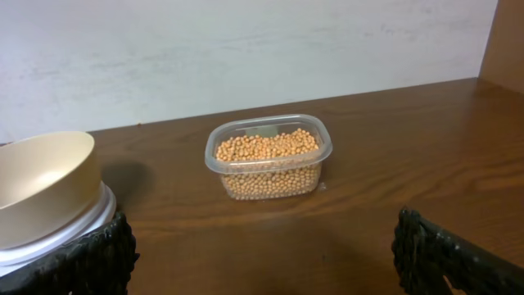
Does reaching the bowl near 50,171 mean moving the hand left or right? Left
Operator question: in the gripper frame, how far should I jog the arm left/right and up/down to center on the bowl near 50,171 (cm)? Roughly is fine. Left 30 cm / down 12 cm
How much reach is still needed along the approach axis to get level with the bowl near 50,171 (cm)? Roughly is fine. ~25 cm
